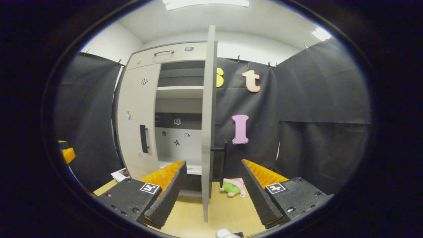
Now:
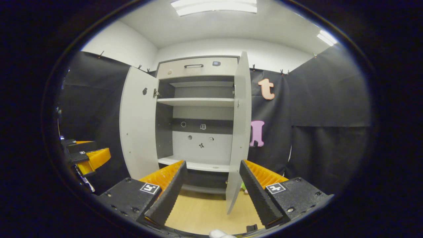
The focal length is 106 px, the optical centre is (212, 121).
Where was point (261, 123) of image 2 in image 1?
[245, 117]
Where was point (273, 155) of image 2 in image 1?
[259, 153]
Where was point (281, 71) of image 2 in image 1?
[269, 63]
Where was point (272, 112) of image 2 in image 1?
[258, 106]
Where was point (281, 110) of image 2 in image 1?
[267, 104]
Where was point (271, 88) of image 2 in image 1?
[256, 80]
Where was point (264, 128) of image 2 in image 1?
[248, 122]
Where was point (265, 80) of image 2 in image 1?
[250, 71]
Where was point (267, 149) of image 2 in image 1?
[252, 146]
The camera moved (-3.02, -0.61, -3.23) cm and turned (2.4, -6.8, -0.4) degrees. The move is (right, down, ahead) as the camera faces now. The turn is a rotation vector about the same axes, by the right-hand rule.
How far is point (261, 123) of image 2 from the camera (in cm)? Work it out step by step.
In image 1: (245, 117)
Lens distortion: too large to triangulate
Depth ≈ 33.6 cm
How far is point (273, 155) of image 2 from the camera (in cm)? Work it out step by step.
In image 1: (259, 153)
Lens distortion: too large to triangulate
Depth ≈ 31.9 cm
